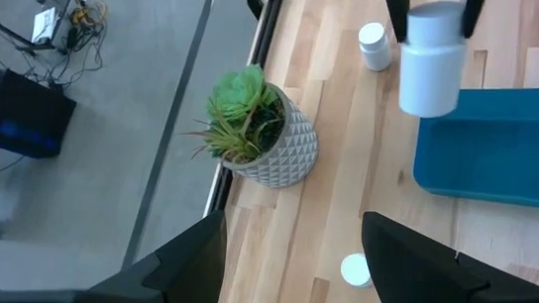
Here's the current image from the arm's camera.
### Test item: indicate whether the bottle cap seen at <373, 37> is located left or right of the gripper. Use a full sentence.
To center on the bottle cap seen at <373, 37>, the arm must translate right.

### How far does the bottle cap seen at <373, 37> lie from the point of view of this shot in metres? Use a full sentence.
The bottle cap seen at <373, 37> has a depth from the camera of 0.456 m.

